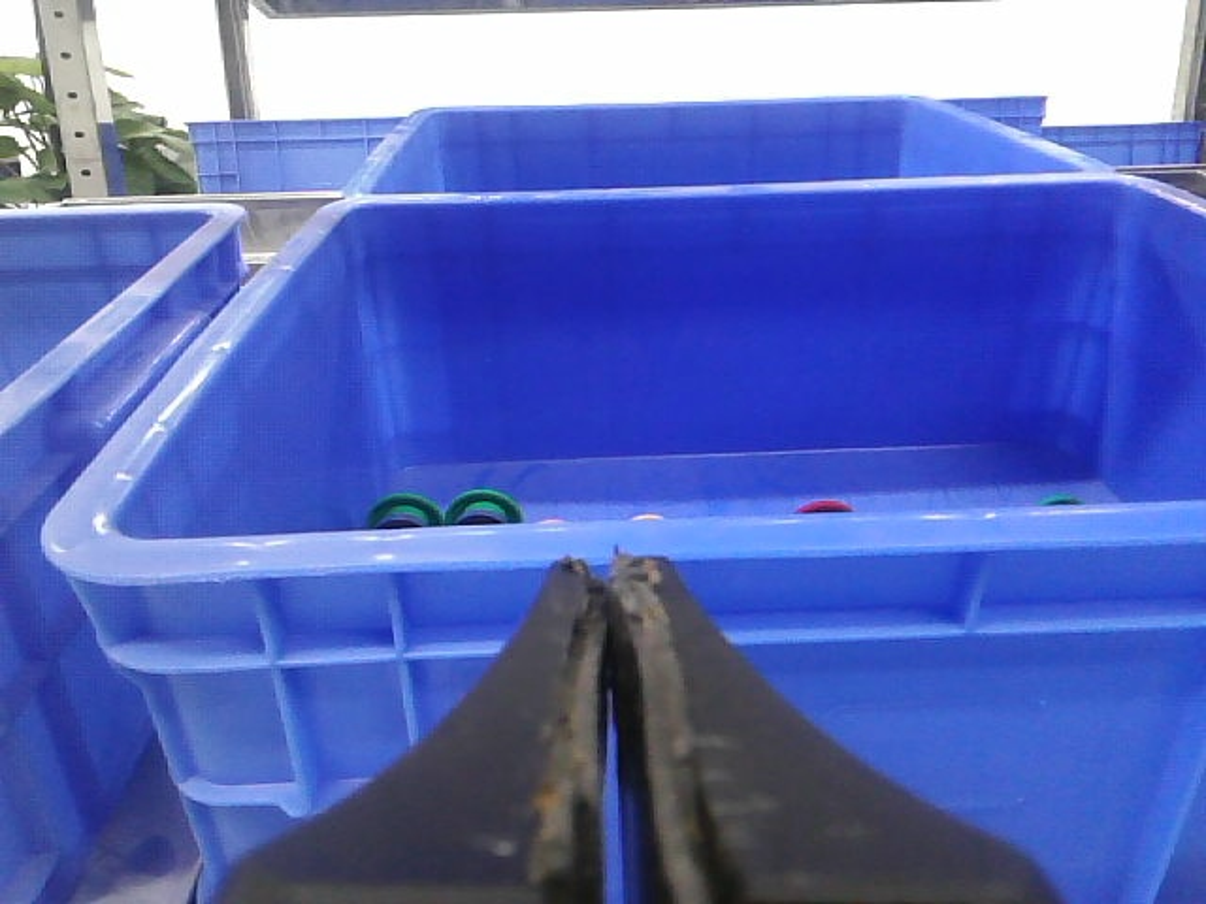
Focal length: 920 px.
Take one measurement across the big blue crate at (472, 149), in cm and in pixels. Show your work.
Real size ≈ 43.5 cm
Edges: (374, 152), (1024, 135)
Apparent size = √((1024 − 374)² + (152 − 135)²) = 650 px
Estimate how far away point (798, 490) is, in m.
0.52
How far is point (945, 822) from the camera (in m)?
0.06
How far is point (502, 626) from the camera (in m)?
0.22
